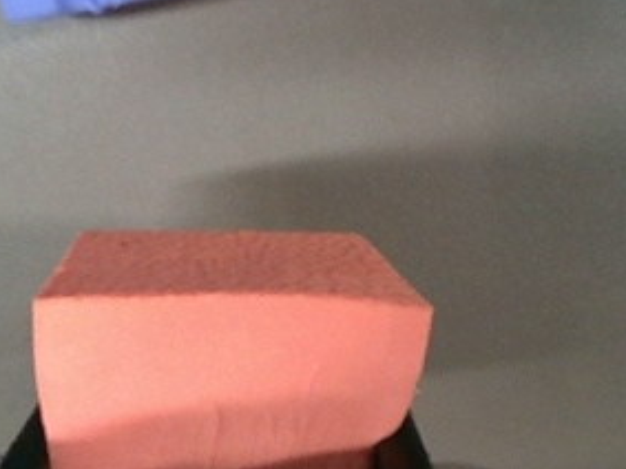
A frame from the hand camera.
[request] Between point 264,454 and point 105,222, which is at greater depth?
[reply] point 105,222
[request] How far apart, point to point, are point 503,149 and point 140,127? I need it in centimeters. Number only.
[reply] 10.6
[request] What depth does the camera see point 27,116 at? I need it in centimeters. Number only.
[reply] 24.1
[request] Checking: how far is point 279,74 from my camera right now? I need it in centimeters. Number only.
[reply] 24.3
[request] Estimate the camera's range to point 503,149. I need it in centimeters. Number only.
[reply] 25.3
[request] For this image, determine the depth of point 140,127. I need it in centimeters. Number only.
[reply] 24.5
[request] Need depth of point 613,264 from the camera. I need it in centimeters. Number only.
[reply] 26.5
